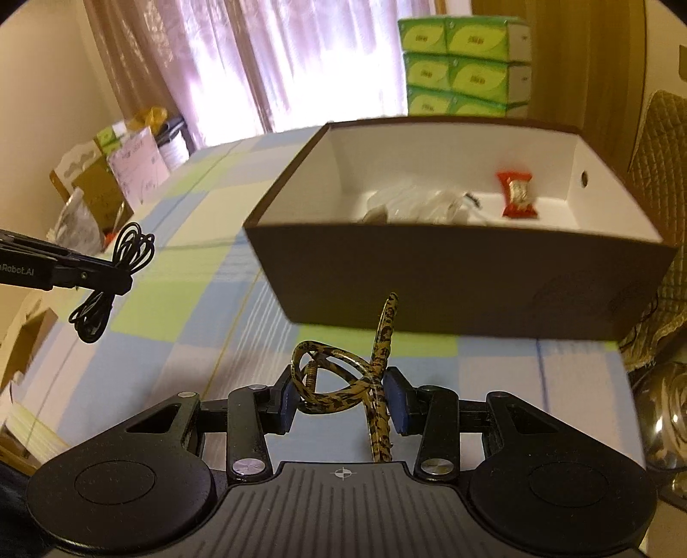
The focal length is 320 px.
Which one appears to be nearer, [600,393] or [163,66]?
[600,393]

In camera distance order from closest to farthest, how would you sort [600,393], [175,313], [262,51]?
[600,393] → [175,313] → [262,51]

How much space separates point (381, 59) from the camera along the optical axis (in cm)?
111.0

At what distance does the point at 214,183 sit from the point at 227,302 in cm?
35.5

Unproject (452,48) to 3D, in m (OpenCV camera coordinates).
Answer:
(0.199, -0.444, 0.420)

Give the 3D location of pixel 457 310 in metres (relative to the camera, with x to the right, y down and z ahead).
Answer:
(0.091, 0.010, 0.239)

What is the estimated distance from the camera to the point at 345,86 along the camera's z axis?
1.23 m

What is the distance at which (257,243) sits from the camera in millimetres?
242

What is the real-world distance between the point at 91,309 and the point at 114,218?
1161 mm

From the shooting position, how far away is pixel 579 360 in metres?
0.21

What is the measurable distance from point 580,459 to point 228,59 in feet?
5.41

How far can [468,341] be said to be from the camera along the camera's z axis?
25.4 cm

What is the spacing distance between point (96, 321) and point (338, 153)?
0.35 m

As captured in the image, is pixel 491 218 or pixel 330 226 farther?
pixel 491 218

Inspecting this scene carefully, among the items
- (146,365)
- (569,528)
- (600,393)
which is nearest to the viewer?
(569,528)

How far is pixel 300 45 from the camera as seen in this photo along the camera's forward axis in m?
1.08

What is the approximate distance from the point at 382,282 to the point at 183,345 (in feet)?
0.73

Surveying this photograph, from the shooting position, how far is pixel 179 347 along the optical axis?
0.31 m

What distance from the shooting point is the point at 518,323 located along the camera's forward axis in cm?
23.2

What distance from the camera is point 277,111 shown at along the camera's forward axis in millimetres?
1333

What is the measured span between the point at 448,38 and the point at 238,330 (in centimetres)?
58.5

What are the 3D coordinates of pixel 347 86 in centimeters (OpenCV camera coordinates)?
(3.1, -95.0, 122.6)

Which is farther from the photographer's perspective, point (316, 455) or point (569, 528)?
point (316, 455)
